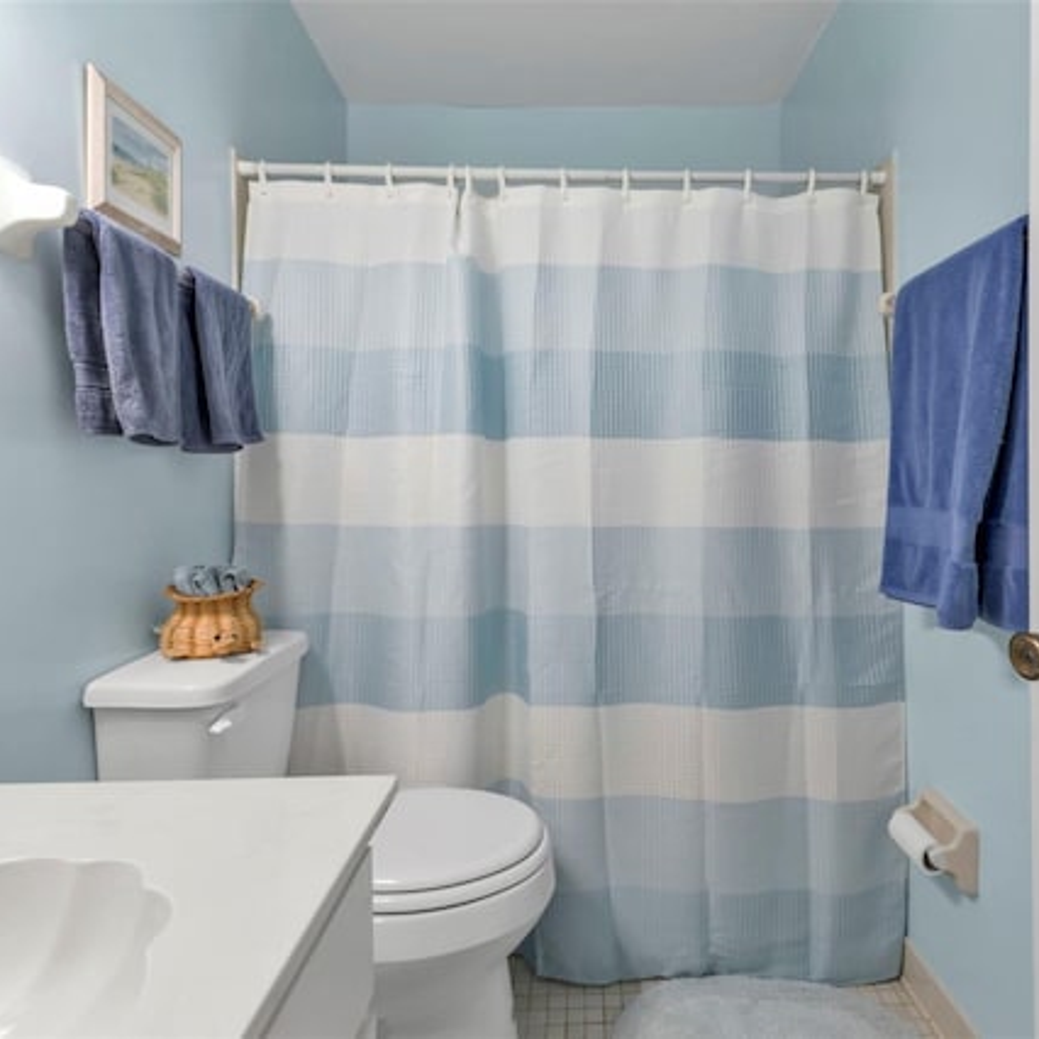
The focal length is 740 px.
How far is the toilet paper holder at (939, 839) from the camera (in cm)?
138.8
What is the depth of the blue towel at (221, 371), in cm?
131.0
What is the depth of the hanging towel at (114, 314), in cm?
106.0
